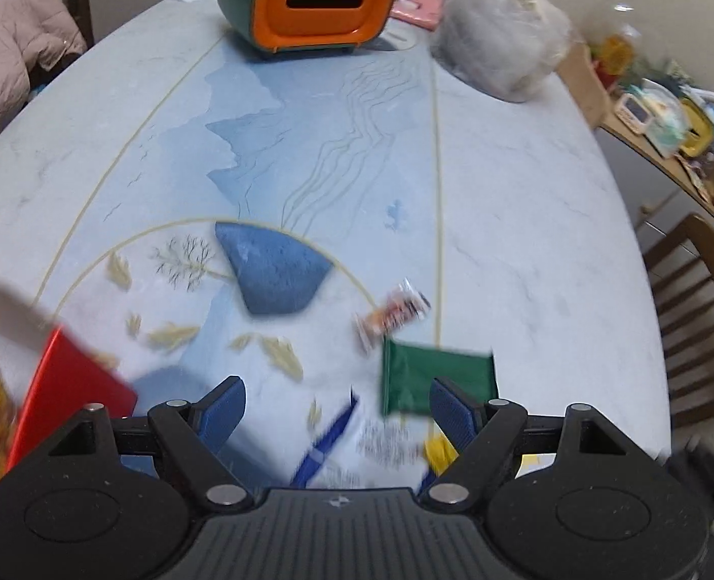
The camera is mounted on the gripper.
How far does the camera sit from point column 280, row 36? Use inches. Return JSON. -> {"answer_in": 14.3}
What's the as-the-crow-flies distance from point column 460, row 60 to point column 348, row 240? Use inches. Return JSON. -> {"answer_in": 14.8}
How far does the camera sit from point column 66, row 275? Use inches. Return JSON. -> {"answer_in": 8.4}
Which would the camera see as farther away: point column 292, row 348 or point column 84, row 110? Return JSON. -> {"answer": "point column 84, row 110"}
